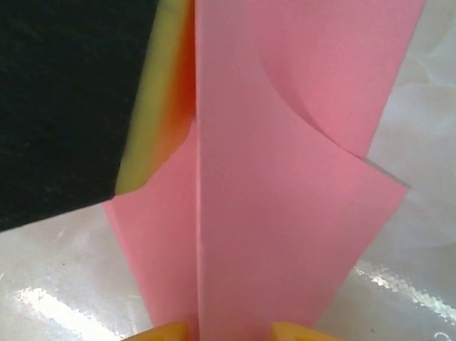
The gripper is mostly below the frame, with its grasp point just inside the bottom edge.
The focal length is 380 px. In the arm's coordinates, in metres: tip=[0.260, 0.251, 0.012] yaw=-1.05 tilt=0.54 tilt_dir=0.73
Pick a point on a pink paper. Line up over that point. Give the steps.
Pink paper: at (292, 207)
Where the gripper would land: (232, 335)
Offset right in the image ≈ 0.015 m
Offset up in the image ≈ 0.033 m
Image right, in the arm's axes = (cos(yaw), sin(yaw)) = (cos(-1.05), sin(-1.05)) = (0.498, -0.867)
Image up, in the arm's axes = (-sin(yaw), cos(yaw)) = (0.867, 0.498)
Move = offset right × image right + offset up × image up = 0.015 × (0.498, -0.867) + 0.033 × (0.867, 0.498) = (0.036, 0.003) m
Target = tip + move = (0.260, 0.251) + (0.036, 0.003) = (0.296, 0.254) m
Length of the move = √(0.036² + 0.003²) = 0.036 m
Lined up to begin with (within 0.02 m)? 0.036 ≥ 0.02, so no
